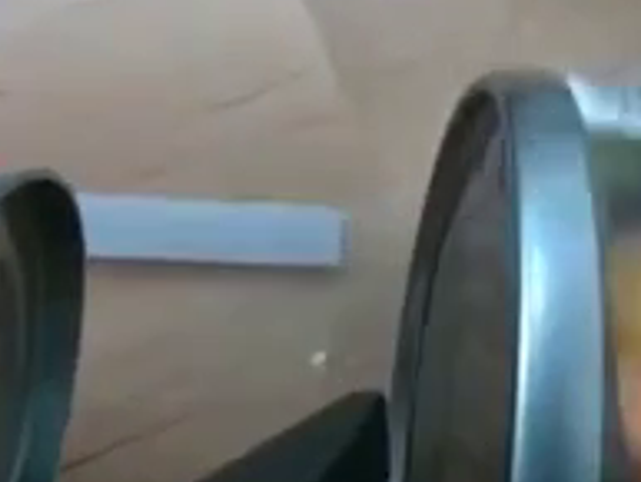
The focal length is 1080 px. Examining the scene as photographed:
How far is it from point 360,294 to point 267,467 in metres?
0.080

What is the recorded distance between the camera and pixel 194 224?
0.542 ft

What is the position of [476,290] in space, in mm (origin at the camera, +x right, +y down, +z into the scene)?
(17, 5, 113)

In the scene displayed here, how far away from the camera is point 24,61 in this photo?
0.169 meters

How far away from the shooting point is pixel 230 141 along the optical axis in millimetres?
169

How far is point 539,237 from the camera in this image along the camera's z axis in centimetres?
8.7

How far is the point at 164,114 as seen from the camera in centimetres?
16.9

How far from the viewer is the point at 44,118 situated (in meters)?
0.168

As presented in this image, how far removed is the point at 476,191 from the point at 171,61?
7.1 cm

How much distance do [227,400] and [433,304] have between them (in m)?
0.046

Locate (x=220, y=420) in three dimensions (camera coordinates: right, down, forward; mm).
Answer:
(-13, 26, 161)

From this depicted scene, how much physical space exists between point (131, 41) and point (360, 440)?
0.314 feet

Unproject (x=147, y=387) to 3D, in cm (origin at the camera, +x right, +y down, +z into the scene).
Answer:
(-2.3, 2.1, 16.1)

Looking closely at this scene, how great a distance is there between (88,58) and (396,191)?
0.163 ft

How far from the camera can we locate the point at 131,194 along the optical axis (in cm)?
16.6

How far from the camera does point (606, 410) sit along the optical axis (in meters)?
0.081

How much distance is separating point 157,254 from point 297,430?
72mm

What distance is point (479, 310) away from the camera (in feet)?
0.363
